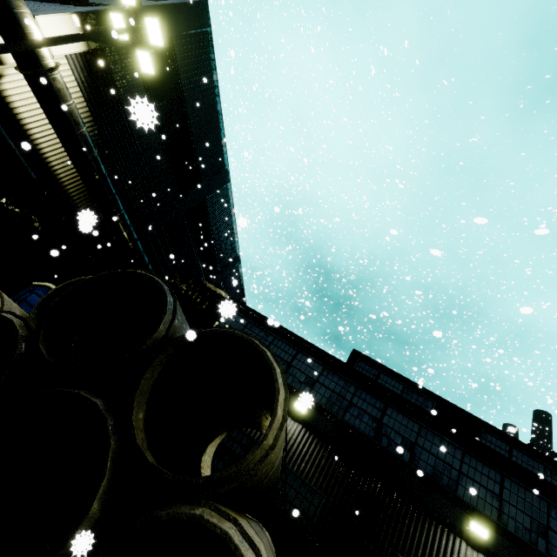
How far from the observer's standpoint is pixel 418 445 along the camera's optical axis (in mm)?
9617

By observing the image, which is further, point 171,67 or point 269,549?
point 171,67

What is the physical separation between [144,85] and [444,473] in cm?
1882

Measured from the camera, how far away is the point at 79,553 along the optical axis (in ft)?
7.52

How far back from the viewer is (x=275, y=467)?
4453mm

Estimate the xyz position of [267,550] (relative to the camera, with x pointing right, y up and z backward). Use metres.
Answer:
(-0.15, -3.67, -3.75)

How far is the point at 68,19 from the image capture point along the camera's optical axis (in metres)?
9.10

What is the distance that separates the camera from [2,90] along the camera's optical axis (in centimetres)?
870

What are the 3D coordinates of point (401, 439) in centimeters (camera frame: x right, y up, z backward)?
(430, -563, -972)

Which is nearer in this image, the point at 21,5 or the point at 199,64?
the point at 21,5

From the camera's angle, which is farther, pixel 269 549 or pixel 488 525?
pixel 488 525

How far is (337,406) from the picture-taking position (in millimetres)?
10422

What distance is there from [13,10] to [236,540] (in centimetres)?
1246

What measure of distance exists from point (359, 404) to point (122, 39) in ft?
54.0

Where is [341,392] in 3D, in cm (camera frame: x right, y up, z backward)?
(244, -440, -1078)

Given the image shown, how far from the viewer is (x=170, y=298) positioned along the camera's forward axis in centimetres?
455

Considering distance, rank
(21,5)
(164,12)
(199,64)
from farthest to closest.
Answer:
1. (199,64)
2. (164,12)
3. (21,5)

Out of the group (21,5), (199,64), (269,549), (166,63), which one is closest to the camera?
(269,549)

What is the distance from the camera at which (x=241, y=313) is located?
12945 mm

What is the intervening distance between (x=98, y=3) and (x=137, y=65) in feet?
16.9

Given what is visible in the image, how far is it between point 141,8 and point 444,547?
2065cm

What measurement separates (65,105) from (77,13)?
359cm

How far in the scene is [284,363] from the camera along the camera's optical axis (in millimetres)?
11523
